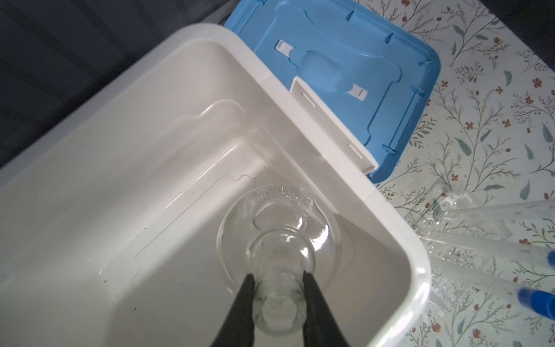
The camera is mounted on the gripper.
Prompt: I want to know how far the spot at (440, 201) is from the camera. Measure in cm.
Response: 29.9 centimetres

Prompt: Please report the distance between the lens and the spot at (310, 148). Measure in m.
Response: 0.138 metres

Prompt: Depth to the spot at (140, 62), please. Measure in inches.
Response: 5.2 inches

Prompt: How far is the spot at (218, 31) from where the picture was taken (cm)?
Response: 13.8 centimetres

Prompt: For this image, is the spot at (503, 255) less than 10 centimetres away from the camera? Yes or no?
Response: no

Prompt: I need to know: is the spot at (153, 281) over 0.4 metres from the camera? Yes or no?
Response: no

